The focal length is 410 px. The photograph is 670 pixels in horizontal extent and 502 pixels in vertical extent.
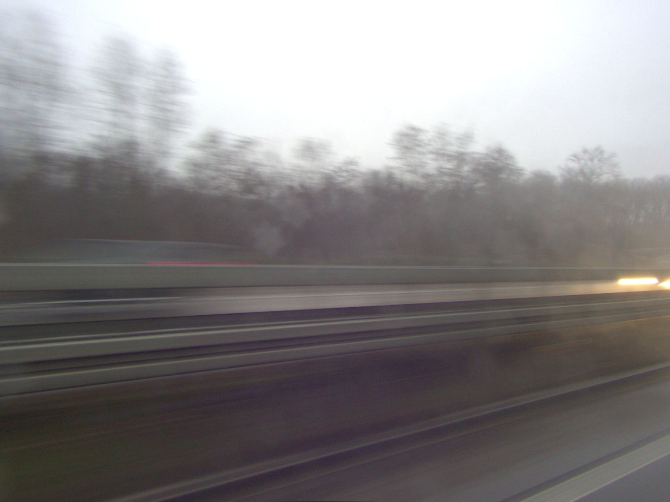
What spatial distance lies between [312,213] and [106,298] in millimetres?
38521

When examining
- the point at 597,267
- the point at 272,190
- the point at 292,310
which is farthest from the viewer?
the point at 272,190

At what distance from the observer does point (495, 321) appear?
201 inches

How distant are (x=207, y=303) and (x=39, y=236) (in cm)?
136

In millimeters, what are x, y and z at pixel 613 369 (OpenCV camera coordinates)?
(3467, 1417, 5193)

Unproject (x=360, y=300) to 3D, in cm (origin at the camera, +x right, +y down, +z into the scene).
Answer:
(28, 53, 456)

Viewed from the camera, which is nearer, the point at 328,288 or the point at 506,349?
the point at 328,288

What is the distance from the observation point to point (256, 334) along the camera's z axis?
347cm

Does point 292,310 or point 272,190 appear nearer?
point 292,310

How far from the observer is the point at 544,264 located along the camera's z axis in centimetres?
598

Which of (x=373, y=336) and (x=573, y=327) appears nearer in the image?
(x=373, y=336)

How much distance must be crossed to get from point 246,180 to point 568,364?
3131 centimetres

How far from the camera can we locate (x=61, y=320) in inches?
131

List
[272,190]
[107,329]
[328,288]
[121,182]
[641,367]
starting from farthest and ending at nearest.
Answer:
[272,190], [121,182], [641,367], [328,288], [107,329]

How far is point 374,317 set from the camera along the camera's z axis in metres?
4.26

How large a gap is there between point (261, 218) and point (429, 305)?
3077 cm

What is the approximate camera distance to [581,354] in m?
5.46

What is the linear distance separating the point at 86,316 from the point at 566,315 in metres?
5.78

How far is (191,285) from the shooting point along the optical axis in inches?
134

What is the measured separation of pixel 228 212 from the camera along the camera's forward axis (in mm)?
33626

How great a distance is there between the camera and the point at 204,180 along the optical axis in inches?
1358

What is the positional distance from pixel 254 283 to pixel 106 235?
123 centimetres

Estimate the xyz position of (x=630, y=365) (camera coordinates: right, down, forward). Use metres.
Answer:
(3.77, 1.41, 5.33)
